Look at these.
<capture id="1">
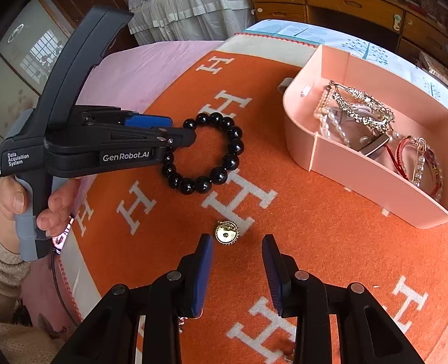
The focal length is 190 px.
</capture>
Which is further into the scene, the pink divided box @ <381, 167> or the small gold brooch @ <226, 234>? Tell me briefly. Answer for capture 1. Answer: The small gold brooch.
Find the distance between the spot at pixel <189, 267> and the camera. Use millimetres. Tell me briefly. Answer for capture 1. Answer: 81 mm.
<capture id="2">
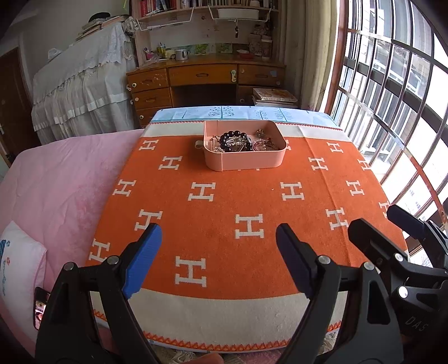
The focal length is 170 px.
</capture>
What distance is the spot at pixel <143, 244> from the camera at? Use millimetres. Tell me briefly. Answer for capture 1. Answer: Somewhere near 166 mm.
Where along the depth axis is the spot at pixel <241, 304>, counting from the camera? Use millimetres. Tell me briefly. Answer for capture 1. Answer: 119 mm.
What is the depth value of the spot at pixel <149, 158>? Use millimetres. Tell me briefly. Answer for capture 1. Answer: 119 mm.
